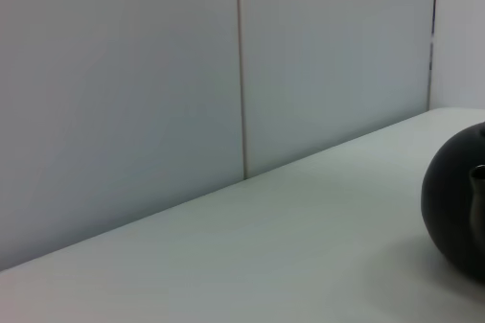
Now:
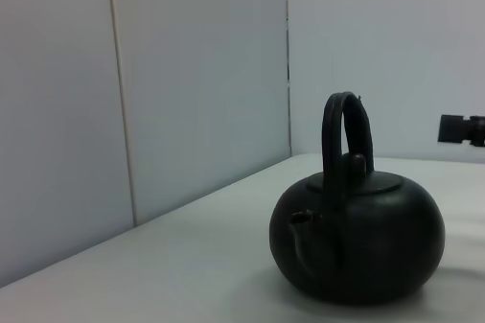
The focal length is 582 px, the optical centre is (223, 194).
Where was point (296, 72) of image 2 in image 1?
[444, 8]
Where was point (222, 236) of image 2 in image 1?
[350, 195]
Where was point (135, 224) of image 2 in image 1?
[246, 176]
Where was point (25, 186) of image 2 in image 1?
[126, 123]
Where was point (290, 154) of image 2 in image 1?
[428, 108]
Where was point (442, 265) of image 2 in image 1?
out of view
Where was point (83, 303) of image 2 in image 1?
[185, 262]
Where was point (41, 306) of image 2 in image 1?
[138, 261]
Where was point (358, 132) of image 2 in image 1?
out of view
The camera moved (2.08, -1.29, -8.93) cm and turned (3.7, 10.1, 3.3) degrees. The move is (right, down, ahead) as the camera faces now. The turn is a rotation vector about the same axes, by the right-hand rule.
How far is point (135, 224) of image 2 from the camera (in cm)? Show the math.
Match in image 1: (246, 176)
Lens distortion: small
Without the rotation = (246, 176) rotated by (-3.7, -10.1, -3.3) degrees = (143, 215)
Parallax in y = 215 - 224 = -9 px, too small to triangulate
Estimated depth: about 66.0 cm
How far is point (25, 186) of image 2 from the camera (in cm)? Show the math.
Match in image 1: (126, 123)
Lens distortion: small
Without the rotation = (126, 123) rotated by (-3.7, -10.1, -3.3) degrees = (14, 167)
Parallax in y = 167 - 186 = -19 px
Pixels from centre = 167 - 194 = -27 px
Depth = (focal length * move down - pixels from centre * move ahead) / parallax = (582 * (-1.29) - (-27) * (-8.93)) / (-19) = (-750.78 - 241.11) / (-19) = -991.89 / (-19) = 52.2 cm
